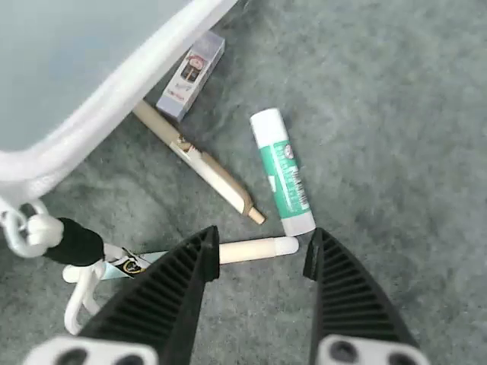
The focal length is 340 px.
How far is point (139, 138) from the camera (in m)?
0.226
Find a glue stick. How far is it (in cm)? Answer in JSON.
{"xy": [283, 171], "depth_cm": 21.6}
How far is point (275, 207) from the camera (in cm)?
23.1
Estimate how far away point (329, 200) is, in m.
0.235
